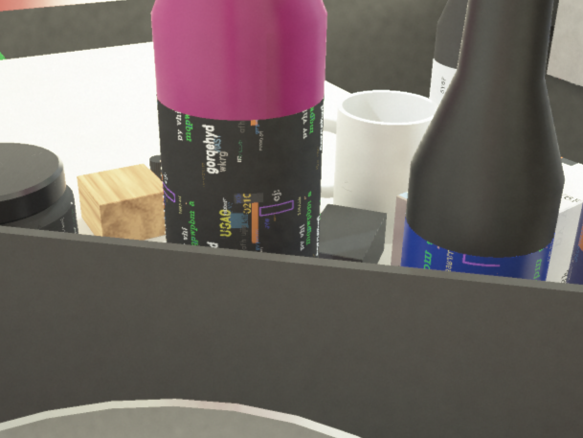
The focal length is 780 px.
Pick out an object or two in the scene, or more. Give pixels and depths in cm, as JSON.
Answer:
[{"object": "block", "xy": [123, 202], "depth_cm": 51.9}]

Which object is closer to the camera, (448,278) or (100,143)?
(448,278)

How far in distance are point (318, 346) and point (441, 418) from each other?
0.183ft

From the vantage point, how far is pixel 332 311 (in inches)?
11.25

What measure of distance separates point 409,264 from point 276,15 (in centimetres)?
11.3

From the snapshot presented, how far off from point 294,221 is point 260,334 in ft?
0.235

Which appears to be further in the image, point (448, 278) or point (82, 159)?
point (82, 159)

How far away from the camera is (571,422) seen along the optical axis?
0.950ft

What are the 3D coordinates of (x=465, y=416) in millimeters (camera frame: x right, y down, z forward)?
(67, 75, 297)

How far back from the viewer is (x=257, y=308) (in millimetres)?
291

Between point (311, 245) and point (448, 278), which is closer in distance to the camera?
point (448, 278)

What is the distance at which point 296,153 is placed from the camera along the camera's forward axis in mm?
337

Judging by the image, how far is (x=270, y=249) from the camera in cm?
35.1

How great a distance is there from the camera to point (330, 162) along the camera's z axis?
0.666 meters

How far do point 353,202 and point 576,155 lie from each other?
2.357m

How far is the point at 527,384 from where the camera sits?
11.24 inches

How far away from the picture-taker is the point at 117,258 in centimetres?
29.2

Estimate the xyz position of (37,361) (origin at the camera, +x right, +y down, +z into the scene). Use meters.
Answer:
(-0.106, 0.059, 0.322)
